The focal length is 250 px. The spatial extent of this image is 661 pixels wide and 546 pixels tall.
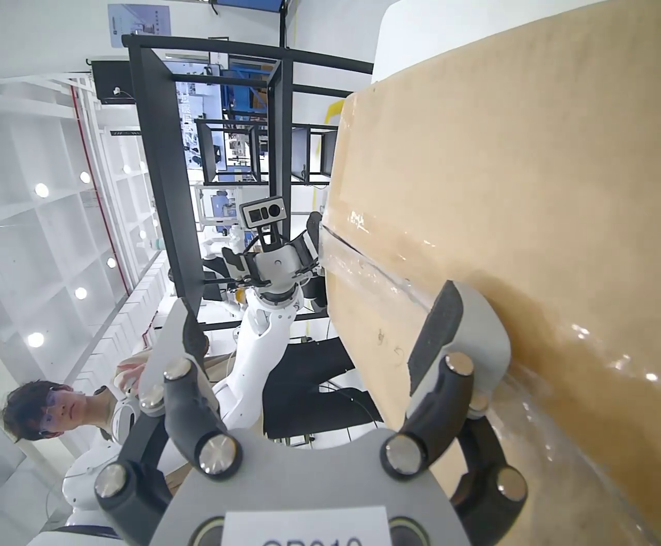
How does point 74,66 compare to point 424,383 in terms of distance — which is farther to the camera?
point 74,66

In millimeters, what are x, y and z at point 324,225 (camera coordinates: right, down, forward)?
(4, -55, 294)

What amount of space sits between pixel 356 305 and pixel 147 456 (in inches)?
8.29

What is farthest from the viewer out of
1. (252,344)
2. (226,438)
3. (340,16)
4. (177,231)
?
(340,16)

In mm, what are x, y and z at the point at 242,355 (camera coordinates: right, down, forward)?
(-158, 167, 506)

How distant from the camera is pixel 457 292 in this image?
0.088m

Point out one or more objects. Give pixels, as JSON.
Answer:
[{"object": "cardboard", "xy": [490, 170]}]

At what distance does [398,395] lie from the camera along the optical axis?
0.182m

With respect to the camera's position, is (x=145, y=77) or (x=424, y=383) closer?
(x=424, y=383)

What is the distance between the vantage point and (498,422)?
109 mm

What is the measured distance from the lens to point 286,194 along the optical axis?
716 mm

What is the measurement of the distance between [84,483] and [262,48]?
3.028 feet

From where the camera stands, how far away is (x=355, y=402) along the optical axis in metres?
0.904

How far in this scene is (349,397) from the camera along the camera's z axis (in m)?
0.899

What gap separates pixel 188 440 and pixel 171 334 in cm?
4.4

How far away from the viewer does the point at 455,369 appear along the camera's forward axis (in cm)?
6.9

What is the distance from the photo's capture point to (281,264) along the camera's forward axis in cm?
32.0

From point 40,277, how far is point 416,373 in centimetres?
512.1
